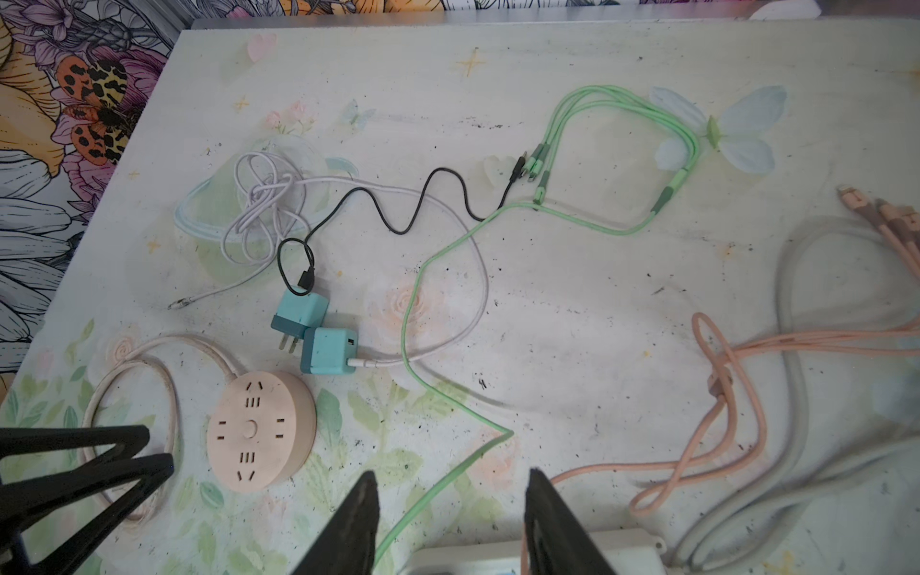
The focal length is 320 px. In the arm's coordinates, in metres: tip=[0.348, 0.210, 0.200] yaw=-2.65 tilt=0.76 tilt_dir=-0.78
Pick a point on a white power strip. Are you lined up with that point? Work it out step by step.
White power strip: pixel (634, 549)
Spot straight below the gripper: (507, 426)
Gap right in the picture ≈ 0.081 m
Gap up in the picture ≈ -0.068 m
Picture right, in the arm's axes = (cos(yaw), sin(yaw)) = (cos(-2.65), sin(-2.65)) = (-0.882, -0.472)
Picture up, in the arm's axes = (-sin(yaw), cos(yaw)) = (0.472, -0.882)
Move = gap right · picture right + gap up · picture up = 0.081 · (-0.882, -0.472) + (-0.068) · (0.472, -0.882) = (-0.104, 0.022) m
Target = tip + move = (0.348, 0.210) + (-0.104, 0.022) = (0.244, 0.232) m
Distance to move = √((-0.104)² + 0.022²) = 0.106 m
Lined up (within 0.02 m)? 0.106 ≥ 0.02, so no
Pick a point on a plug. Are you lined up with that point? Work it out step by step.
Plug: pixel (298, 316)
Spot straight below the gripper: (507, 426)
Gap right in the picture ≈ -0.196 m
Gap up in the picture ≈ 0.095 m
Picture right, in the arm's axes = (cos(yaw), sin(yaw)) = (cos(-2.65), sin(-2.65)) = (-0.882, -0.472)
Picture up, in the arm's axes = (-sin(yaw), cos(yaw)) = (0.472, -0.882)
Move = gap right · picture right + gap up · picture up = -0.196 · (-0.882, -0.472) + 0.095 · (0.472, -0.882) = (0.218, 0.009) m
Target = tip + move = (0.348, 0.210) + (0.218, 0.009) = (0.566, 0.219) m
Distance to move = √(0.218² + 0.009²) = 0.218 m
Lined up (within 0.02 m)? 0.218 ≥ 0.02, so no
